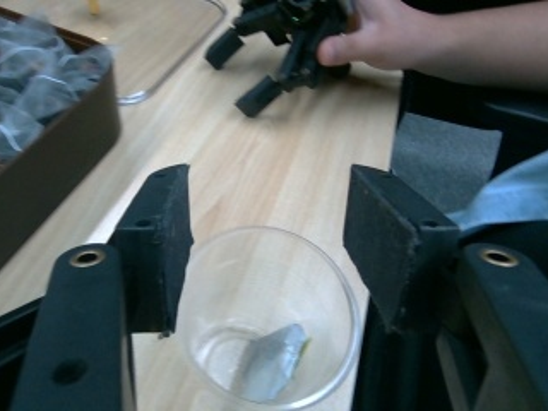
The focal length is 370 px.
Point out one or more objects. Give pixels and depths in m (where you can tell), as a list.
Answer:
- clear glass cup (269, 315)
- tea bag (273, 360): 0.214 m

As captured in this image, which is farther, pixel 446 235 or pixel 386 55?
pixel 386 55

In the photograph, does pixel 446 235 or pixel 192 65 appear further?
pixel 192 65

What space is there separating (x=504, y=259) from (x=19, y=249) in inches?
10.12

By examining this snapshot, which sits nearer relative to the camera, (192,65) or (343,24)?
(343,24)

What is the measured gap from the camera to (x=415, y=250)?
80mm

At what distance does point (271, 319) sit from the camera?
228mm

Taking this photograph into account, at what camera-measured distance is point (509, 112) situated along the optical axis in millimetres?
373

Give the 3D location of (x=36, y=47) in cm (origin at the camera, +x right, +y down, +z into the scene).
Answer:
(-17.1, -11.4, 25.3)

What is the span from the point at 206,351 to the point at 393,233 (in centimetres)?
16.0

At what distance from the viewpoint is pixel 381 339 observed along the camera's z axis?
24.4 centimetres

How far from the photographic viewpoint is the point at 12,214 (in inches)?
8.14

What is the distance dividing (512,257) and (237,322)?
176 mm

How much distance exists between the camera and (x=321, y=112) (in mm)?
375

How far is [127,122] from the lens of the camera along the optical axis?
1.035 ft

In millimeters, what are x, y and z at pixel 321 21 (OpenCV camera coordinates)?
(39, -156, 319)

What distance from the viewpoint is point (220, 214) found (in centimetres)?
27.5

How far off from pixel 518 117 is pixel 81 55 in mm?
390
